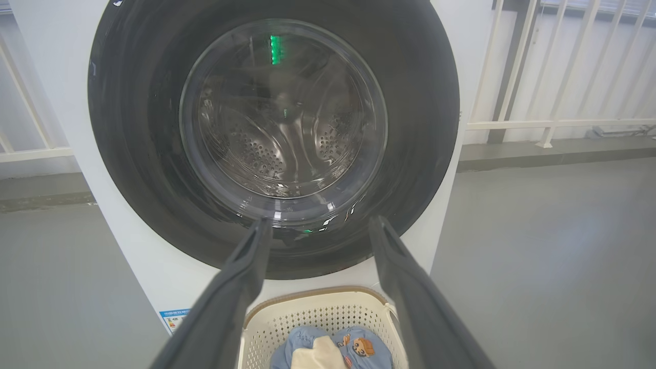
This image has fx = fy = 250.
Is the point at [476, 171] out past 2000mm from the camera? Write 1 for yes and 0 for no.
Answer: 0
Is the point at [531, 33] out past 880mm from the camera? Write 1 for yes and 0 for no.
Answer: 1
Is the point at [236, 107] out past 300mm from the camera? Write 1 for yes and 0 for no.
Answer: 1
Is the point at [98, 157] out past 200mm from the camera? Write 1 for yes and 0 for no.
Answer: 1
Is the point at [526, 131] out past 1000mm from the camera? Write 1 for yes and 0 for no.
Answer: 1
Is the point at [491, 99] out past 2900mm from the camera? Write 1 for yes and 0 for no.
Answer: 0
